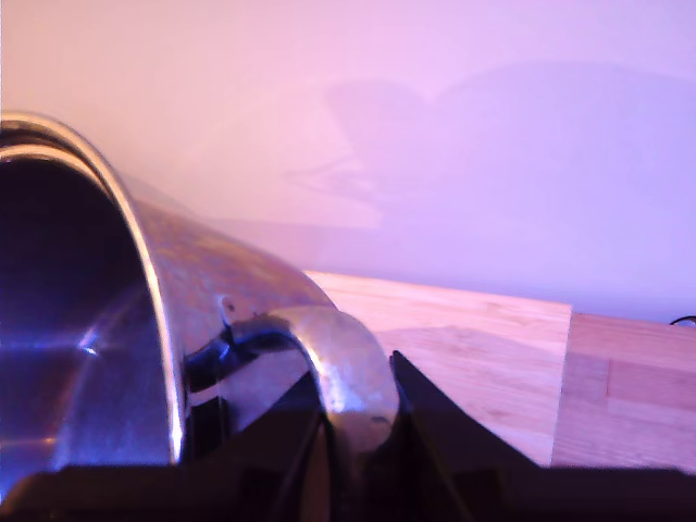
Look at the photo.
the surface at (x=668, y=410)-the surface at (x=394, y=486) closer to camera: surface at (x=394, y=486)
straight-line distance the surface at (x=668, y=410) to the surface at (x=551, y=194) (cm): 17.8
the surface at (x=465, y=40) camera depth (cm): 31.6
z offset the surface at (x=34, y=32) from the surface at (x=535, y=392) (cm): 16.5
closer to camera (the surface at (x=551, y=194) vs the surface at (x=666, y=140)): surface at (x=666, y=140)
the surface at (x=535, y=392) distance from the surface at (x=465, y=40) (cm): 21.8
est. distance the surface at (x=34, y=32) to the surface at (x=666, y=140) (cm): 51.0
